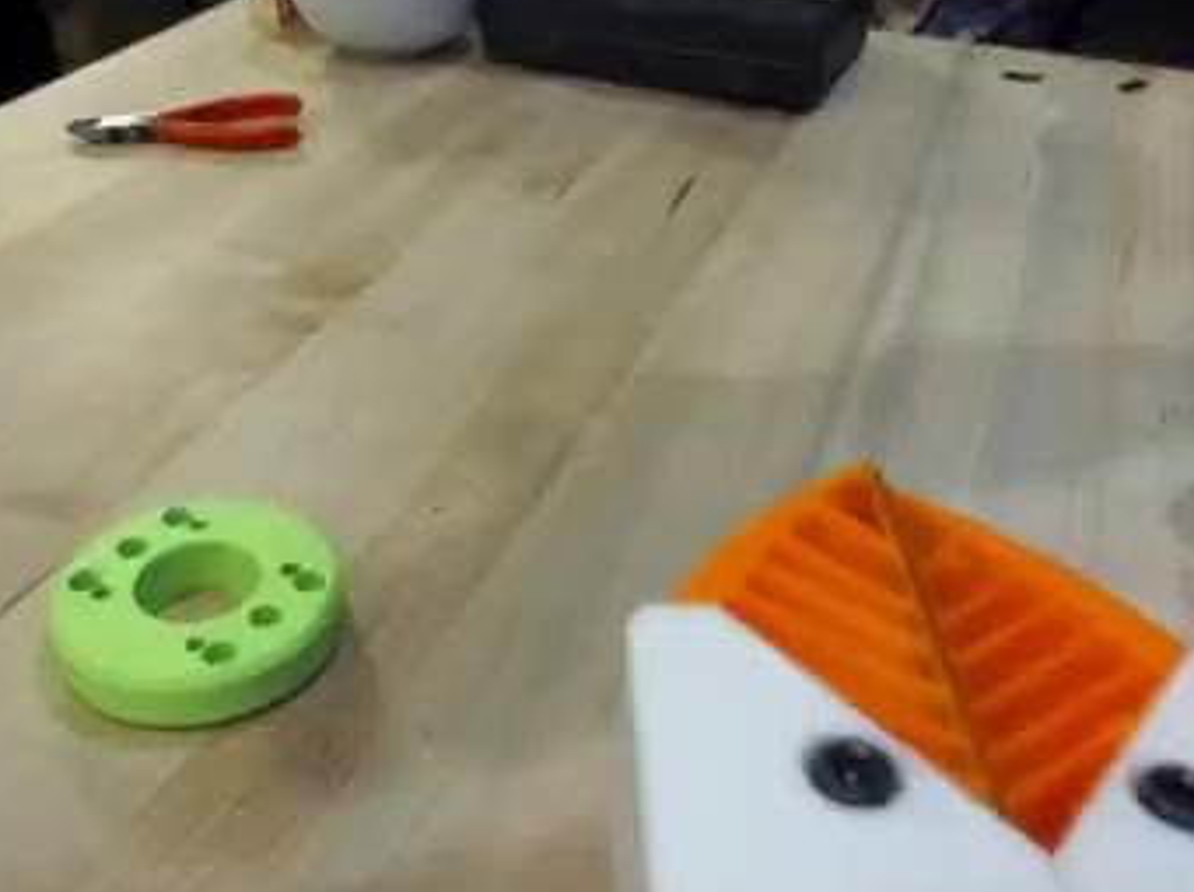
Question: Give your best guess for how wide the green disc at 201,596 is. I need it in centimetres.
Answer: 8.5

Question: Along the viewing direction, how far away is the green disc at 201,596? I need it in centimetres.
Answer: 41.3

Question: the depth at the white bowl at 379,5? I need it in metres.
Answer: 0.817

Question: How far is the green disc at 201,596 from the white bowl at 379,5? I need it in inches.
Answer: 20.6

